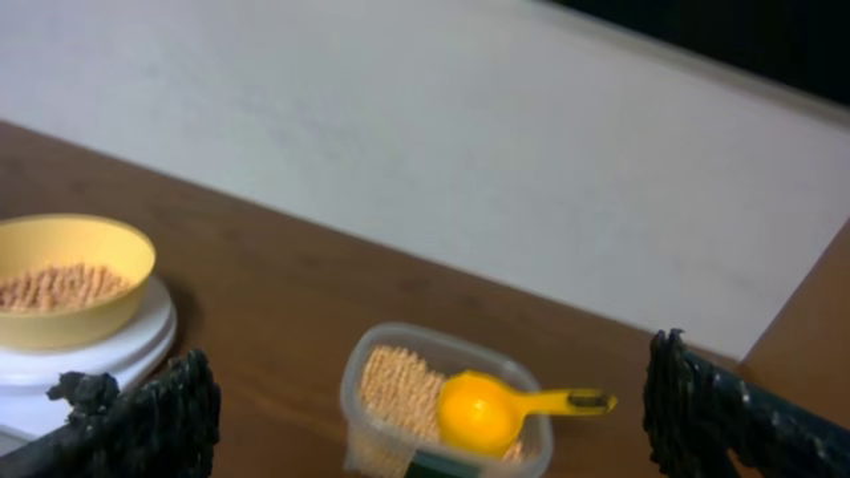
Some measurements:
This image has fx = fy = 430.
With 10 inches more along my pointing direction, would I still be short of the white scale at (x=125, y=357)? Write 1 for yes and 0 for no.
0

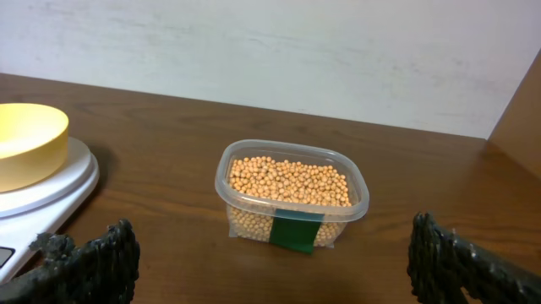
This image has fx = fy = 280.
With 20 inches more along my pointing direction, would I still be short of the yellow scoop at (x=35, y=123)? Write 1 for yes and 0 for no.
0

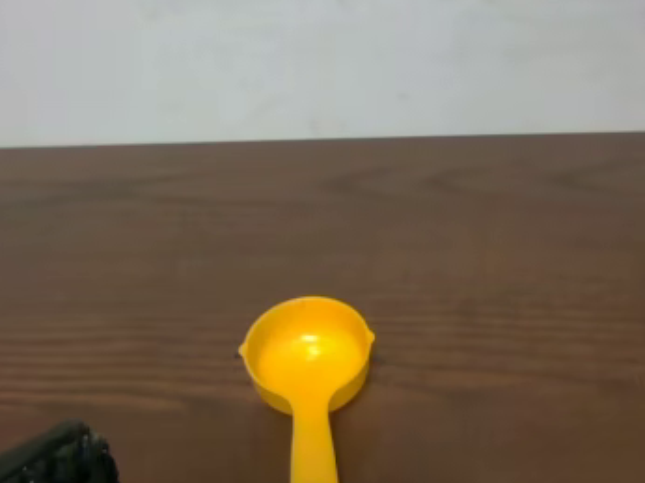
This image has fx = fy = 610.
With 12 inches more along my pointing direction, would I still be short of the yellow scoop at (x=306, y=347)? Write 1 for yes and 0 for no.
0

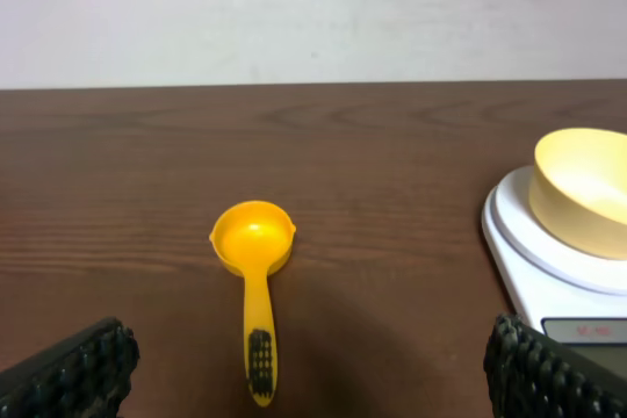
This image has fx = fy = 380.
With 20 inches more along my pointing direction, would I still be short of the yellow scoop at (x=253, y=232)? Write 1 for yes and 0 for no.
0

